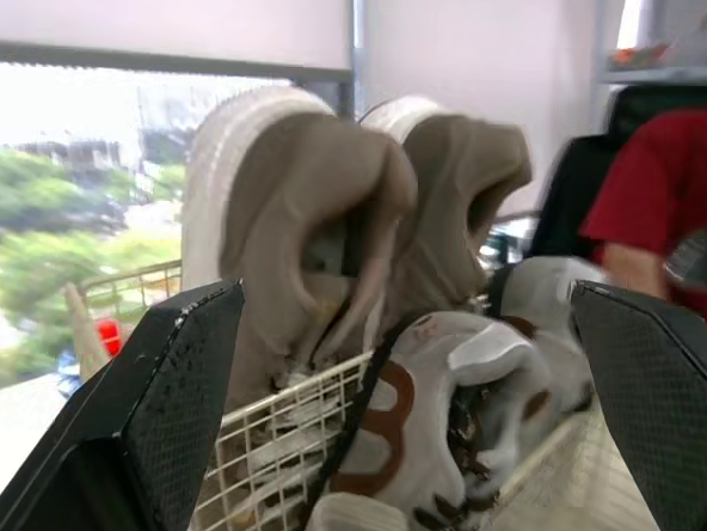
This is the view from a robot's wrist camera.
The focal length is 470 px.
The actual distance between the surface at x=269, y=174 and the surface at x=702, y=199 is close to 36.3 inches.
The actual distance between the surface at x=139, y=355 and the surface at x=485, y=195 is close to 9.8 inches.
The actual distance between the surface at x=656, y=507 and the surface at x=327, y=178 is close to 6.5 inches.
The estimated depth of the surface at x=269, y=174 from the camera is 8.3 inches.
